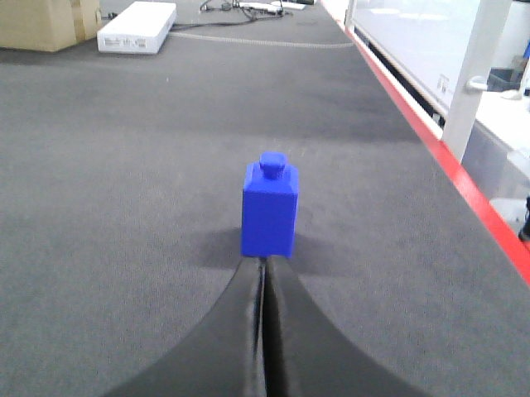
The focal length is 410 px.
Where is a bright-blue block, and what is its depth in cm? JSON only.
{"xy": [271, 179], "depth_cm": 34.4}
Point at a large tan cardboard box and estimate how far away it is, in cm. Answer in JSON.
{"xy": [43, 25], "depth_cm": 94.8}
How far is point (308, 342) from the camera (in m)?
0.077
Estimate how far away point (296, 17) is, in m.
1.792
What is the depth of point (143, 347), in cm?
28.5
